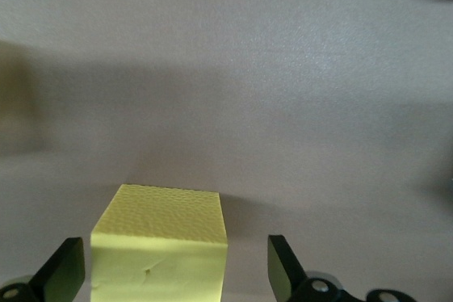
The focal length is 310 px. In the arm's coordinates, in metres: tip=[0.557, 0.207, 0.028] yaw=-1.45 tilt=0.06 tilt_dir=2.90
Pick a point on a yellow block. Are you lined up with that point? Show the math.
Yellow block: at (160, 259)
Going straight down, the gripper lands at: (176, 241)
Offset right in the image ≈ -0.004 m
Offset up in the image ≈ 0.012 m (as if seen from straight overhead; perspective puts the point's pixel below the landing spot)
Image right, in the arm's axes = (cos(yaw), sin(yaw)) = (cos(-1.45), sin(-1.45)) = (0.121, -0.993)
Image up, in the arm's axes = (-sin(yaw), cos(yaw)) = (0.993, 0.121)
Move = offset right · image right + offset up · image up = -0.004 · (0.121, -0.993) + 0.012 · (0.993, 0.121) = (0.011, 0.005) m
Goal = tip + move = (0.557, 0.207) + (0.011, 0.005) = (0.568, 0.212) m
Distance to move = √(0.011² + 0.005²) = 0.012 m
Lined up (within 0.02 m)? 0.012 < 0.02, so yes
